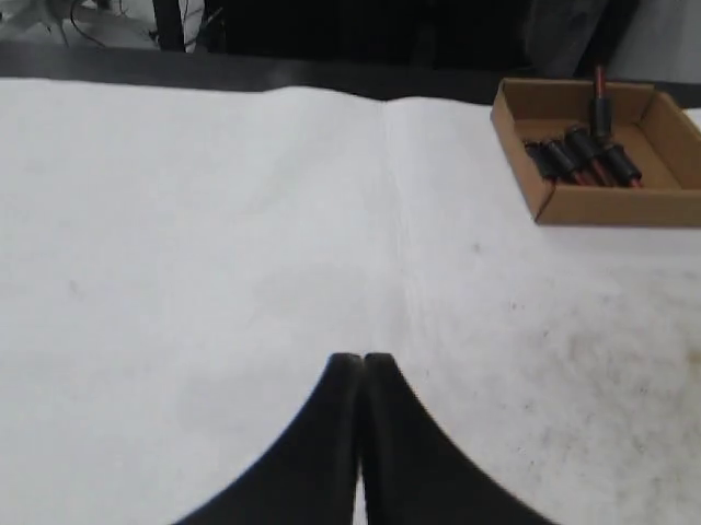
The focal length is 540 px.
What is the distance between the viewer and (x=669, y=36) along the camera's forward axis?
122.1 centimetres

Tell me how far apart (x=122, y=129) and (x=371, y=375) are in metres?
0.383

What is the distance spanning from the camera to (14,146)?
398mm

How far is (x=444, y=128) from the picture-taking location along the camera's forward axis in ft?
1.506

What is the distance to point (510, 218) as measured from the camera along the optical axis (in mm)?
392

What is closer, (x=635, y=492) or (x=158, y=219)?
(x=635, y=492)

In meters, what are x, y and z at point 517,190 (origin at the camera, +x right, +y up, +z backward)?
(0.127, 0.037, -0.413)

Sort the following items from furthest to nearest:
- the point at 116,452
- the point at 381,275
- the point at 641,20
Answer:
the point at 641,20
the point at 381,275
the point at 116,452

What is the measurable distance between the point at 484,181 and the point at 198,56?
0.285 m

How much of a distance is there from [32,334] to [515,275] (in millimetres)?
289

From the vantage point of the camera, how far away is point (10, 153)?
0.392 meters

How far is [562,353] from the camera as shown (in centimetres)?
31.8

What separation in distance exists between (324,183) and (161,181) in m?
0.116

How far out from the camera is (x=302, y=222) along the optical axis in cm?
37.1

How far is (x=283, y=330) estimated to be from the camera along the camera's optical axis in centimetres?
31.2

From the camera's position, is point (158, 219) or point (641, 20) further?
point (641, 20)

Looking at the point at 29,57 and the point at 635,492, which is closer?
the point at 635,492

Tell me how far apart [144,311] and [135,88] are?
23.2 cm

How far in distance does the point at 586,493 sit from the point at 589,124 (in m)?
0.322

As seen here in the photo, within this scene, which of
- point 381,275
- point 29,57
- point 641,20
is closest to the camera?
point 381,275

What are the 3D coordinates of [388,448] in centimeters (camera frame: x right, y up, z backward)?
(0.5, -3.1, -7.9)

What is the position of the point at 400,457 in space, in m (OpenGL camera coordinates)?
(0.007, -0.031, -0.076)

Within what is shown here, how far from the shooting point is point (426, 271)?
0.351 metres
